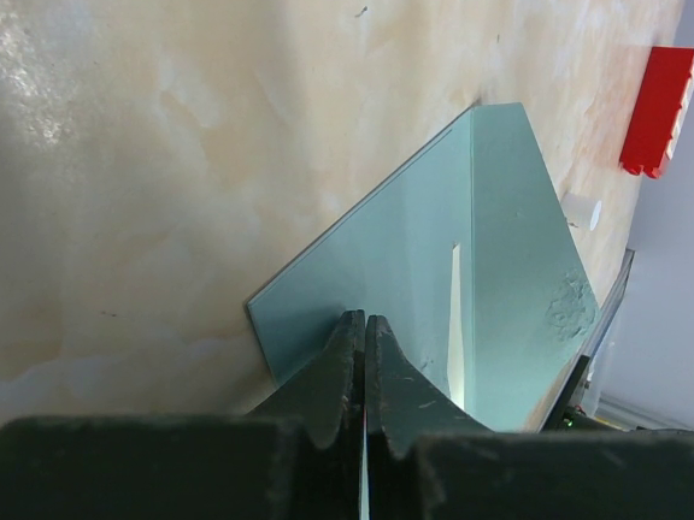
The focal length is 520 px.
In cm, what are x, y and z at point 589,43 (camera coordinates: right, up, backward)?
(13.0, 11.6, -27.4)

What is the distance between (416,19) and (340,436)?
0.375 feet

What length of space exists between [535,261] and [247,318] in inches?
5.70

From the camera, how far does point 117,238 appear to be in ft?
0.289

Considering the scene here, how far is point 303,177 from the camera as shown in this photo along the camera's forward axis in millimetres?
121

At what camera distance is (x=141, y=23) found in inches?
3.18

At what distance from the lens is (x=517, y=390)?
27.4cm

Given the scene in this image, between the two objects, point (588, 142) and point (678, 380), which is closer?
point (588, 142)

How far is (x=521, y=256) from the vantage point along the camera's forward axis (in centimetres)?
21.8

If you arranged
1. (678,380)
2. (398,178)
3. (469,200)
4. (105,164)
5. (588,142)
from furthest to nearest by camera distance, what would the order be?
1. (678,380)
2. (588,142)
3. (469,200)
4. (398,178)
5. (105,164)

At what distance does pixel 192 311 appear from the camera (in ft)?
0.345

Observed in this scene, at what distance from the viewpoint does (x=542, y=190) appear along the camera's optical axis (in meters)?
0.201

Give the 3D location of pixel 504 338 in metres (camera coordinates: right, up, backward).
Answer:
(0.075, -0.038, -0.247)

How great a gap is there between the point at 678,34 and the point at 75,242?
2.201 feet

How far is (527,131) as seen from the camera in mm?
187

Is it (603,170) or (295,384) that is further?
(603,170)

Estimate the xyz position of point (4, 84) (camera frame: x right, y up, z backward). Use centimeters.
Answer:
(-4.5, 2.3, -6.9)

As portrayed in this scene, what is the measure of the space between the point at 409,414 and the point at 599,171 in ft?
1.201

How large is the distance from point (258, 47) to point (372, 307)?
8.7 cm

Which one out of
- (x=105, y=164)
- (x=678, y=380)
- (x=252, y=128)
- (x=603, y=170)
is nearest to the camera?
(x=105, y=164)

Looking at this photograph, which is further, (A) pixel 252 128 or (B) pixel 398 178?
(B) pixel 398 178

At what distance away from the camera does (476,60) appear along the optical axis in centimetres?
17.4

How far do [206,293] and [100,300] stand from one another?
0.023 m
